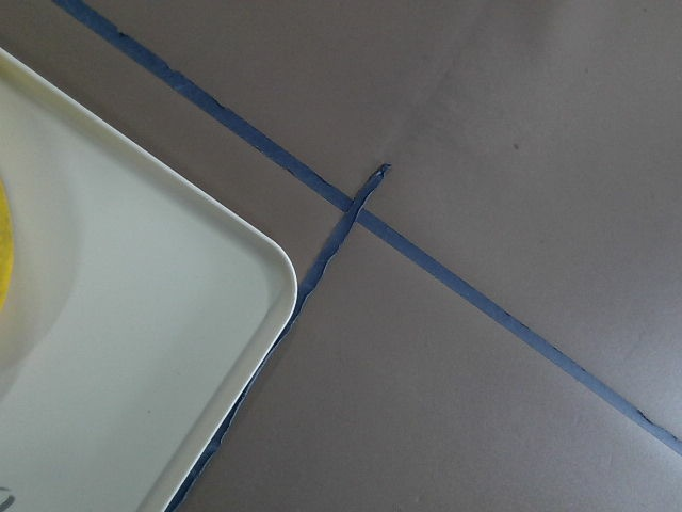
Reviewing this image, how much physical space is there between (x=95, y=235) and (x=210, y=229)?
0.196ft

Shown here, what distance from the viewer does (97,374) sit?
26.4 cm

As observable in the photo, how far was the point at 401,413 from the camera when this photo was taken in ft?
1.071

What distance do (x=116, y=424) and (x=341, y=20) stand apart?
0.274m

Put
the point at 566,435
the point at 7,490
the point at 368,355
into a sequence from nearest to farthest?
1. the point at 7,490
2. the point at 368,355
3. the point at 566,435

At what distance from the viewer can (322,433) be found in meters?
0.308

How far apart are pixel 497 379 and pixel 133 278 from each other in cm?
24.9

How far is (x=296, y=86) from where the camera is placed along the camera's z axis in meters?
0.305

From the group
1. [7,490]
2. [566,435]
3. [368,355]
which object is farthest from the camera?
[566,435]

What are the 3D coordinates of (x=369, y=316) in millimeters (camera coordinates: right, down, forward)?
(18, 37, 319)

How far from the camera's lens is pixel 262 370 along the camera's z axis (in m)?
0.296

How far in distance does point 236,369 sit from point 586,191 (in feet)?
0.953

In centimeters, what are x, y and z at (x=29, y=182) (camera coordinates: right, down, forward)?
(-16.1, -3.9, 25.5)

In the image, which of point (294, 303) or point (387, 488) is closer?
point (294, 303)

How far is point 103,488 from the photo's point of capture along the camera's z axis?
0.867 ft

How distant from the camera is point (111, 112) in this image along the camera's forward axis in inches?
10.62

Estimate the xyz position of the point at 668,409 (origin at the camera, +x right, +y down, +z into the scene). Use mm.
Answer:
(270, 124, 407)

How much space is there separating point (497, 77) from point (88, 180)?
0.907 feet

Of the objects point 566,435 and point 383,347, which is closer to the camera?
point 383,347

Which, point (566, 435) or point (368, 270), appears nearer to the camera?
point (368, 270)

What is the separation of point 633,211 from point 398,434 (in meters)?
0.260

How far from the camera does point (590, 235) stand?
0.382 m

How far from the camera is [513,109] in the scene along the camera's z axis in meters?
0.359
